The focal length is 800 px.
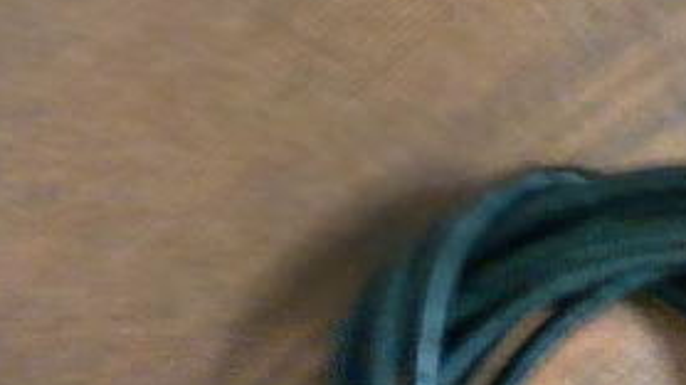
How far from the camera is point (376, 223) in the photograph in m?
0.152

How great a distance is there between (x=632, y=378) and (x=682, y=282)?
0.020 m

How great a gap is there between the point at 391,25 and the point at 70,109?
6.5 centimetres

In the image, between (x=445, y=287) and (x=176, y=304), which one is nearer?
(x=445, y=287)

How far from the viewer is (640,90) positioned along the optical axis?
6.05 inches

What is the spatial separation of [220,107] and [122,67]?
0.070 feet

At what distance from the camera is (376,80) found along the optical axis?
0.159 m

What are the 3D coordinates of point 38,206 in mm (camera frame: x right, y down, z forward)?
(-57, 3, 158)

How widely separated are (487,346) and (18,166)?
0.095m

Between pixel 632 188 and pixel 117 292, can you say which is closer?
pixel 632 188

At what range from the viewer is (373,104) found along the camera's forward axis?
0.517 ft

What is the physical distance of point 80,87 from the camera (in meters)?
0.164

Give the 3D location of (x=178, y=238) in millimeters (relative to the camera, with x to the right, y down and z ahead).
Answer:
(-30, 9, 155)

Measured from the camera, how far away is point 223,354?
0.149 metres

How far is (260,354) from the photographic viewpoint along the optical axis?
0.148m

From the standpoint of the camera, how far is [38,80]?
0.540 ft

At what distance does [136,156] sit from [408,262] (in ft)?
0.196

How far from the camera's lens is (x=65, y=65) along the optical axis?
165 millimetres

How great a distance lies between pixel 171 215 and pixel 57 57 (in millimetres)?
40

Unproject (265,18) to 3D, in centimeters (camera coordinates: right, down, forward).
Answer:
(-1.5, -3.4, 16.4)

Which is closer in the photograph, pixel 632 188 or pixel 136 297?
pixel 632 188
